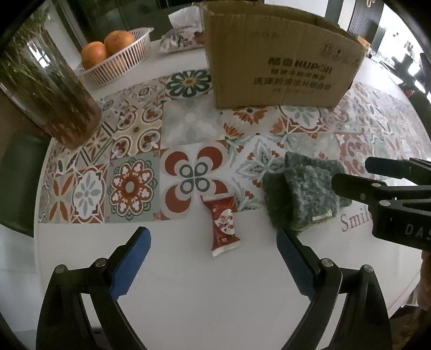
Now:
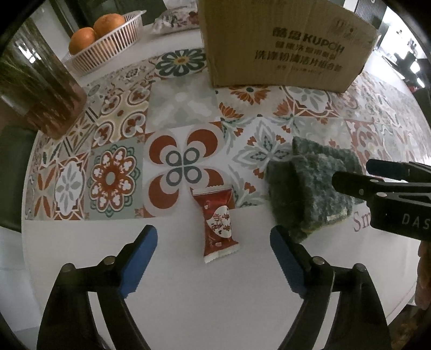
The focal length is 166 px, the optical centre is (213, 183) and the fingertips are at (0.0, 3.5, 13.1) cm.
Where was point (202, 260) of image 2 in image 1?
[211, 254]
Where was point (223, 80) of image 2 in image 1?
[226, 102]
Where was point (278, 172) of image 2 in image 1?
[272, 182]
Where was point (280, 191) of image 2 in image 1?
[275, 198]
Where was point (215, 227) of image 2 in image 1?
[221, 226]
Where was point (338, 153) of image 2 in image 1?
[325, 164]
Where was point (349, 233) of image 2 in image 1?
[337, 233]
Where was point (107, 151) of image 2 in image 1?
[126, 163]
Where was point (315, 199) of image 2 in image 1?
[301, 203]
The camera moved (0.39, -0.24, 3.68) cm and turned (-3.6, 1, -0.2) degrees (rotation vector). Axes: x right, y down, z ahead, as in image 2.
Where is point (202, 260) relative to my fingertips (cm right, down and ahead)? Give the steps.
Same point in image 1: (211, 254)
Lens distortion: small
Corrected for the turn = (211, 254) rotated by (3.6, -1, 0.2) degrees = (208, 242)
Parallax in y = 242 - 260 = -18 px
Pixels from centre = 242 - 183 = 59 px
Depth = (focal length * move down - pixels from centre * move ahead) / parallax = (166 * (-0.24) - 59 * 3.68) / (-18) = (-39.84 - 217.12) / (-18) = -256.96 / (-18) = 14.3 cm
Right of the camera ≈ -1.0 cm
Down from the camera ≈ 7.2 cm
Offset = (right, down, depth) - fingertips = (-1.0, 7.2, 14.3) - (0.0, 3.5, 13.1) = (-1.0, 3.7, 1.2) cm
Is that point where the fingertips would close? no
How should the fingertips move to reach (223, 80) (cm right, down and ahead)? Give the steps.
Same point in image 1: (226, 102)
Lens distortion: too large to triangulate
Depth by eye ≈ 17.9 cm
Right of the camera ≈ 1.2 cm
Down from the camera ≈ -12.9 cm
Offset = (right, down, depth) - fingertips = (1.2, -12.9, 17.9) - (0.0, 3.5, 13.1) = (1.2, -16.4, 4.8) cm
Is that point where the fingertips would close? no
